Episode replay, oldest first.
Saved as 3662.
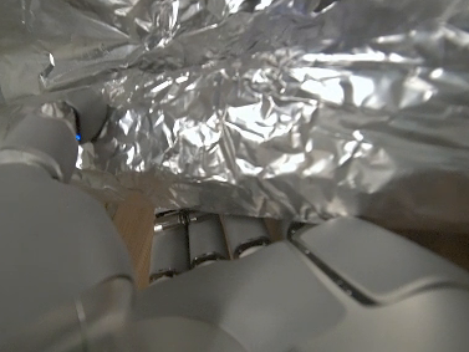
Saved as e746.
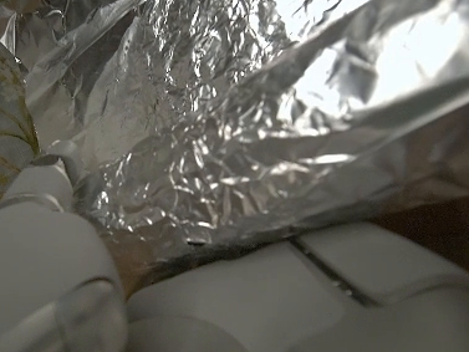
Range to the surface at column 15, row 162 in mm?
397 millimetres
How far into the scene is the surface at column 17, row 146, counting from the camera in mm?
407 millimetres
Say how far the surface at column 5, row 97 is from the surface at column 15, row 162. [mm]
108 millimetres
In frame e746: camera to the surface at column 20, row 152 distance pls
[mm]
408 millimetres
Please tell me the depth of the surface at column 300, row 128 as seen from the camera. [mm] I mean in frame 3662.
87 millimetres
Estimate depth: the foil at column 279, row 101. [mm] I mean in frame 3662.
90 millimetres
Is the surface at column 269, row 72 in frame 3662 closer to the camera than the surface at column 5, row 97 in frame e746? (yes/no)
Yes
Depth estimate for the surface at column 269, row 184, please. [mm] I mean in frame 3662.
90 millimetres
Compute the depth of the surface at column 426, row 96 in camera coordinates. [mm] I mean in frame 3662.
81 millimetres
